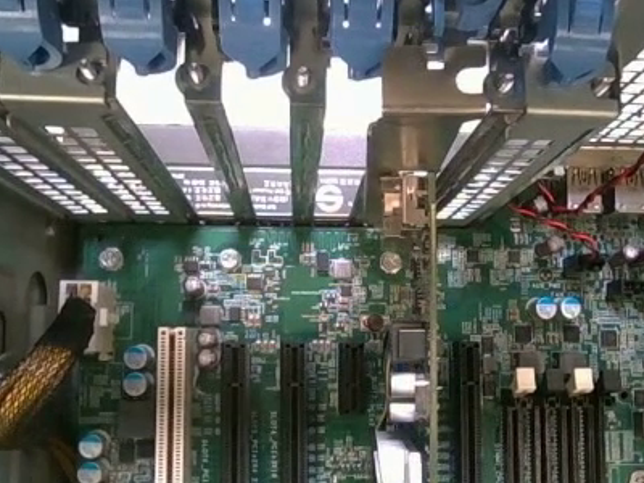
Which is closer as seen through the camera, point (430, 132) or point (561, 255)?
point (430, 132)

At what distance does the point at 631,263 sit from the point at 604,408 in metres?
0.056

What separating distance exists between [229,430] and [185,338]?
0.036m

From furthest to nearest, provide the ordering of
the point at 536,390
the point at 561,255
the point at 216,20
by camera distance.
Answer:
the point at 561,255
the point at 536,390
the point at 216,20

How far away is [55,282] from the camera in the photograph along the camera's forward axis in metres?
0.222

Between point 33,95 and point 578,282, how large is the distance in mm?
193

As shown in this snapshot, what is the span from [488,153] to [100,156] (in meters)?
0.094

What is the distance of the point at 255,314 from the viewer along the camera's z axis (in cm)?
22.9

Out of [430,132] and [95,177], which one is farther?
[95,177]

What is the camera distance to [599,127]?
0.138 meters

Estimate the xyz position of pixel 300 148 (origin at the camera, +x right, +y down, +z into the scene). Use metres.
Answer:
(-0.005, -0.022, 0.157)

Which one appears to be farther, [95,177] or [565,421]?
[565,421]

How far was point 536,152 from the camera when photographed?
0.501 ft

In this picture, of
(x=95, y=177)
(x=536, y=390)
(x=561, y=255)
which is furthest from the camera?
(x=561, y=255)

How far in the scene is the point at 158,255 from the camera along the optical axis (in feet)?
0.762

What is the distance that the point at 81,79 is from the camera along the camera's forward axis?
0.412 ft

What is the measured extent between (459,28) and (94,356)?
0.545 feet

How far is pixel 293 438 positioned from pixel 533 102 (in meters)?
0.144

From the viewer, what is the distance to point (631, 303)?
0.771 feet

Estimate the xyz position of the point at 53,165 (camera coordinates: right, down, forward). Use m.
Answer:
(-0.068, -0.019, 0.166)

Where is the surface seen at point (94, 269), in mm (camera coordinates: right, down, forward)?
(-81, 10, 230)

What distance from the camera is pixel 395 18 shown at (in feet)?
0.393

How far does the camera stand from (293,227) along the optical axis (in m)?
0.237
